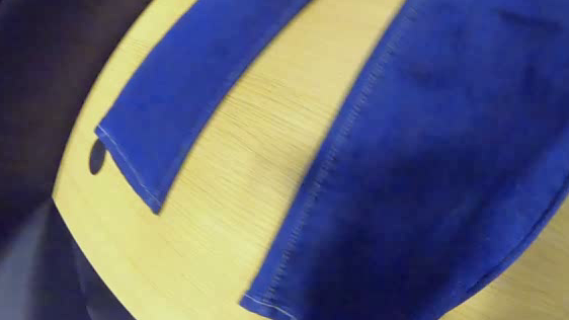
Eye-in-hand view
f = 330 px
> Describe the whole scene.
Blue fabric with stitched edges lies on a light wooden tabletop, with a narrower strip on the left and a wider section on the right. A small dark oval spot is near the table's left edge. The area beyond the table on the left is mostly dark.
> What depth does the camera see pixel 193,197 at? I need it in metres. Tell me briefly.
It's 0.267 m away.
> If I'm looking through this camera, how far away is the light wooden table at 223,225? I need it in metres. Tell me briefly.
The camera is 0.244 m from the light wooden table at 223,225.
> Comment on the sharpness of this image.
The image is rather soft and blurry.
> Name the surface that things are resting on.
A light wooden tabletop
